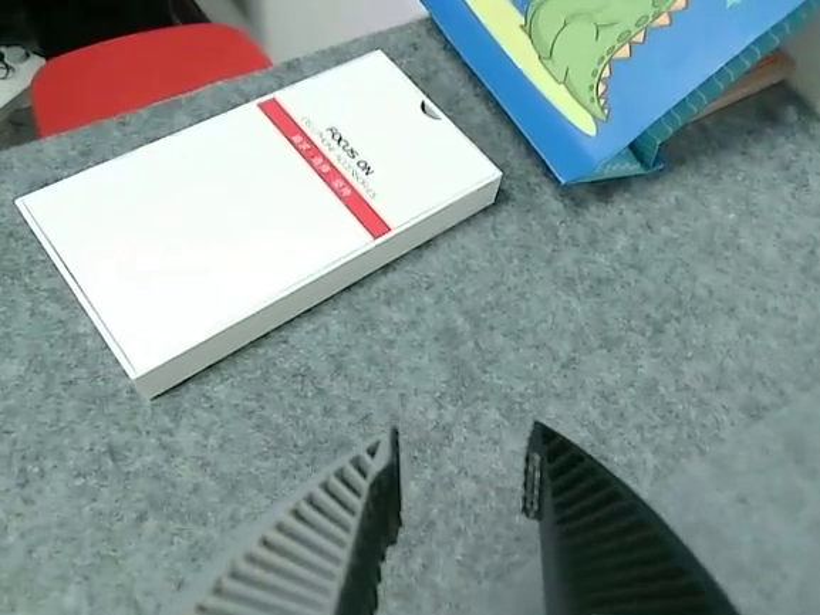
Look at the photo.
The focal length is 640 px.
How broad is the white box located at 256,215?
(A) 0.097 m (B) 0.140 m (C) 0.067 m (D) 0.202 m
A

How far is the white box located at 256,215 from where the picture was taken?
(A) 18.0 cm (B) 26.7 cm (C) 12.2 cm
B

